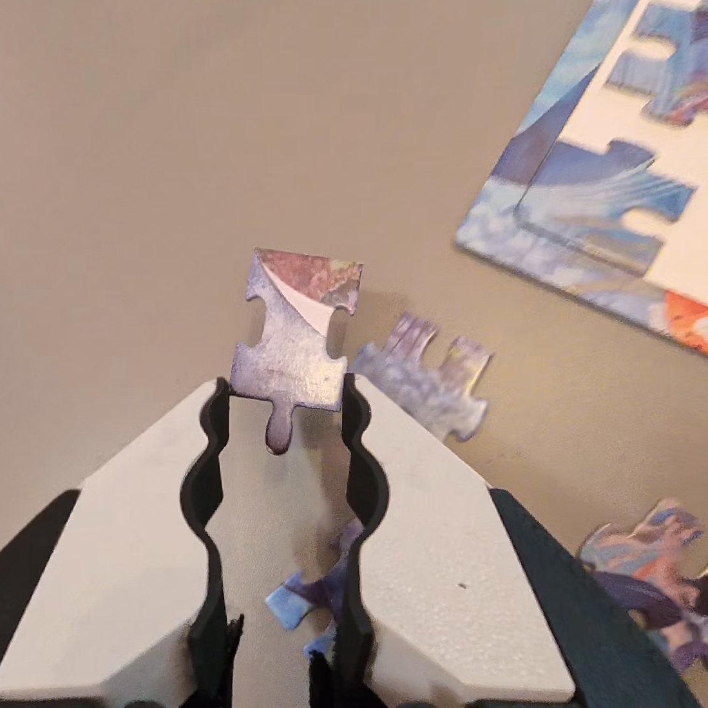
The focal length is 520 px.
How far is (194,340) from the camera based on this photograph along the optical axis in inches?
7.67

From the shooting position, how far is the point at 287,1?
0.238 m

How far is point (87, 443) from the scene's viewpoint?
18.5cm

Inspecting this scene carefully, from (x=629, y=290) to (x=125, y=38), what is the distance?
22.9cm

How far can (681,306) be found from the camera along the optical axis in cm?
18.6

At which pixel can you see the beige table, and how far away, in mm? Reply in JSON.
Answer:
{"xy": [135, 120], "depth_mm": 227}

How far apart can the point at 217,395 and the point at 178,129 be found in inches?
5.93

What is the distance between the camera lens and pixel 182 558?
72 mm

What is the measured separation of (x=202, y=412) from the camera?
112 mm

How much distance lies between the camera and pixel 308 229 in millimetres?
206

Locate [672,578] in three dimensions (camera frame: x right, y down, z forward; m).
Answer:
(0.092, 0.069, 0.160)

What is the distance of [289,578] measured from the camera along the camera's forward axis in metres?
0.165

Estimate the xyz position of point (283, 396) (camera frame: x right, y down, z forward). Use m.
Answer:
(-0.023, 0.014, 0.152)
